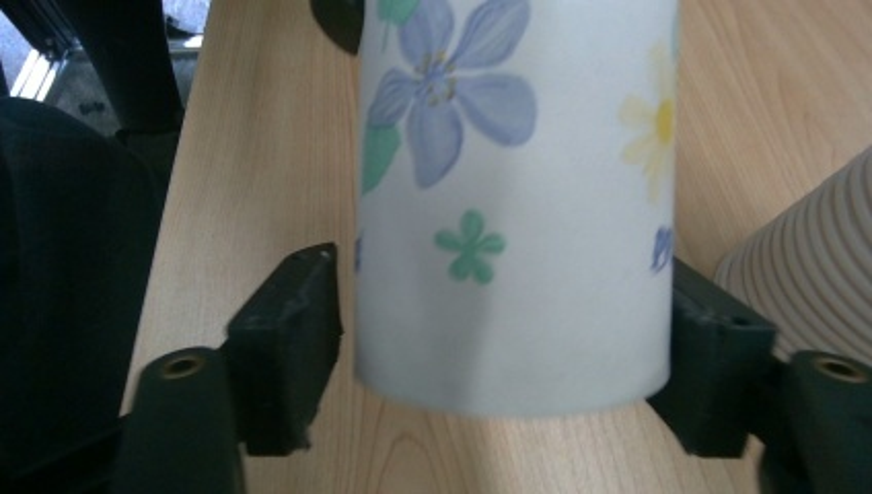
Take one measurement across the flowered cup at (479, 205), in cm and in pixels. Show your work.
Actual size ~ 5.1 cm
Edges: (361, 203), (672, 209)
Size in pixels = sqrt((672 - 361)**2 + (209 - 203)**2) = 311 px
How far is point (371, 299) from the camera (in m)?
0.09
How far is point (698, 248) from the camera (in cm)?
20.0
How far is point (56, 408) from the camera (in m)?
0.20
